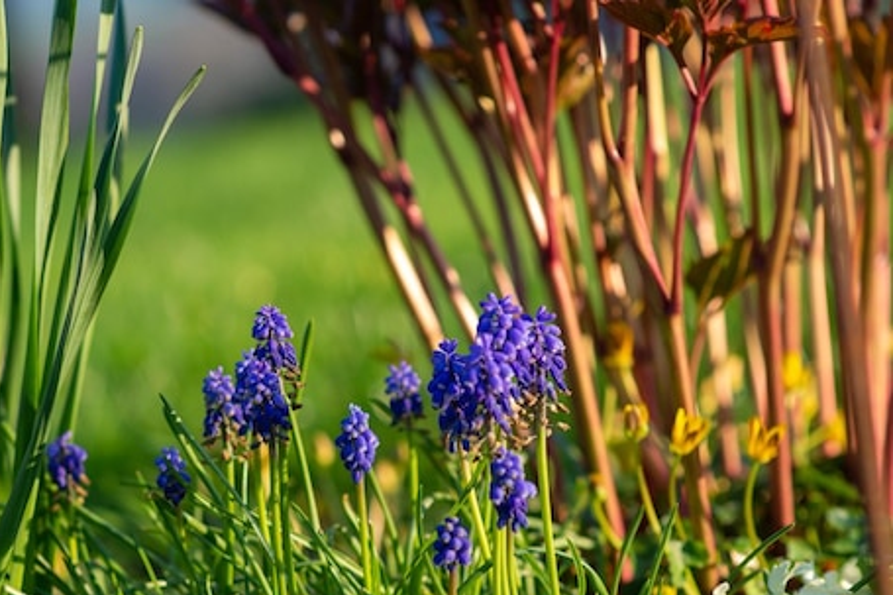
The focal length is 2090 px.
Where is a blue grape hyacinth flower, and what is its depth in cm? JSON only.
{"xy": [544, 358], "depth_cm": 75.8}
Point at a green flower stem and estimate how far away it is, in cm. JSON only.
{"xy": [552, 580], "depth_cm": 78.4}
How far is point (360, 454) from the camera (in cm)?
80.8
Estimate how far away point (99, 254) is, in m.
0.838
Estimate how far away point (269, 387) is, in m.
0.811
